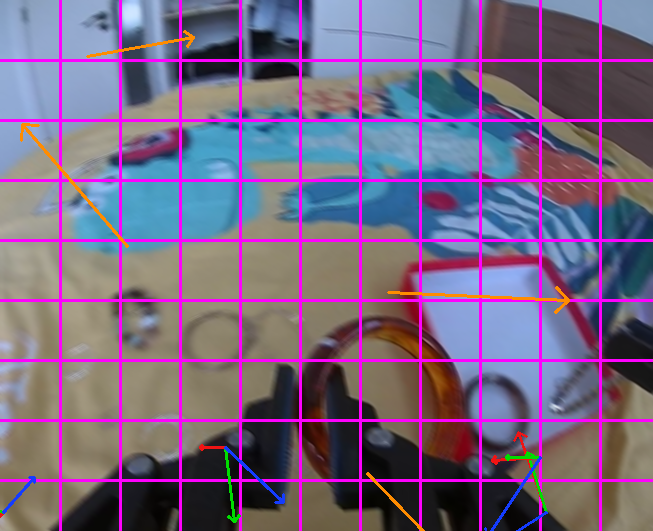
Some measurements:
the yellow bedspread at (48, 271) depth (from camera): 33.7 cm.
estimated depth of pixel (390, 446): 7.1 cm.
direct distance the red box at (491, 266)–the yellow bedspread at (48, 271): 57.9 cm.
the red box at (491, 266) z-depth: 34.9 cm.
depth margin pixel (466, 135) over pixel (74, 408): 49.5 cm.
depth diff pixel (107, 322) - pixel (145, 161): -27.1 cm.
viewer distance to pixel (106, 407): 23.0 cm.
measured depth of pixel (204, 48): 124.0 cm.
